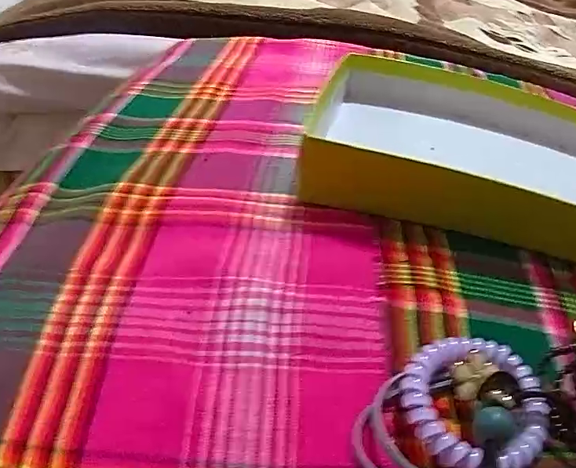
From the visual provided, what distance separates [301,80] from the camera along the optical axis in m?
0.35

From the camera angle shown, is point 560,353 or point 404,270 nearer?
point 560,353

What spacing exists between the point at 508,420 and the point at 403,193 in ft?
0.37

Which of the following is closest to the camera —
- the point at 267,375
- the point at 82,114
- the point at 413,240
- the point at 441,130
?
the point at 267,375

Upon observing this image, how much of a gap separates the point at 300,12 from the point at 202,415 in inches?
21.11

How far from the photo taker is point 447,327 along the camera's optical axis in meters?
0.17

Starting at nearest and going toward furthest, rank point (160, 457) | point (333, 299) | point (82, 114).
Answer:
1. point (160, 457)
2. point (333, 299)
3. point (82, 114)

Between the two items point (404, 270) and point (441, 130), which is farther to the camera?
point (441, 130)

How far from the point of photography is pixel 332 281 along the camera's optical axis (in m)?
0.18

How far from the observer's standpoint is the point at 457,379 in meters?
0.14

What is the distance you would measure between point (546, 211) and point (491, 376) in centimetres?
9.4

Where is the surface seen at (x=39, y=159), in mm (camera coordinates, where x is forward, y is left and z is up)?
(256, 145, 52)

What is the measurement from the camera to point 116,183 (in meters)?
0.23

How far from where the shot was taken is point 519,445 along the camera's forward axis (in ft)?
0.40

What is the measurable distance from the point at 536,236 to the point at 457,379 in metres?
0.10

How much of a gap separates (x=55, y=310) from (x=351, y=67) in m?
0.24

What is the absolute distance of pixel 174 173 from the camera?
241 millimetres

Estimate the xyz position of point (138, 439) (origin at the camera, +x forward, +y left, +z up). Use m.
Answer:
(0.130, 0.046, -0.058)

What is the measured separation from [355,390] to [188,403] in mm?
53

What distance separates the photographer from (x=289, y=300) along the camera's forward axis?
0.573 feet

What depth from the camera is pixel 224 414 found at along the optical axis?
0.14 m

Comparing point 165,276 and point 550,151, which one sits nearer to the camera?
point 165,276

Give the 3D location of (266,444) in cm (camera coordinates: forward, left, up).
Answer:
(13.0, 0.7, -6.0)
